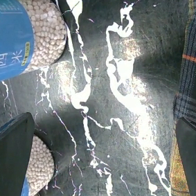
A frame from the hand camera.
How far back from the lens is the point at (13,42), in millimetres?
163
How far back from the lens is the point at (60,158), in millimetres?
257
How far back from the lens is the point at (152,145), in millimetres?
206
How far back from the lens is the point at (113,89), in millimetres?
208
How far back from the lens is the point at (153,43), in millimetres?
182
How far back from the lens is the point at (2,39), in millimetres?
155
